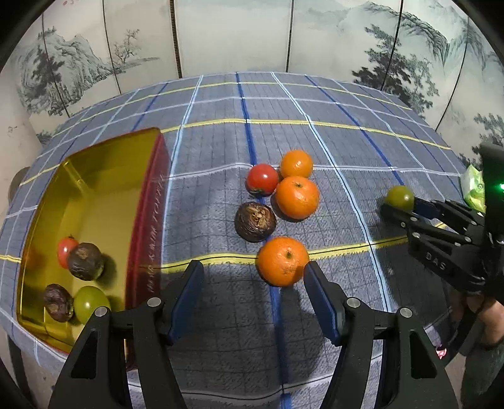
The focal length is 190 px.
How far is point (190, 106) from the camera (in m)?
0.319
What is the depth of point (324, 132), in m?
0.269
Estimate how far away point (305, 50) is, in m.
0.613
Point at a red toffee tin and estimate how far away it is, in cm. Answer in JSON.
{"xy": [151, 220], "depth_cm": 14.4}
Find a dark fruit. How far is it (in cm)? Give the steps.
Position in the image: (255, 222)
Edge pixels: (234, 217), (275, 228)
Apparent span = √((275 - 234)² + (228 - 217)²) = 42 px
True span ≈ 3.5 cm
Distance = focal length × true span / apparent span = 190 × 3.5 / 42 = 15.8 cm
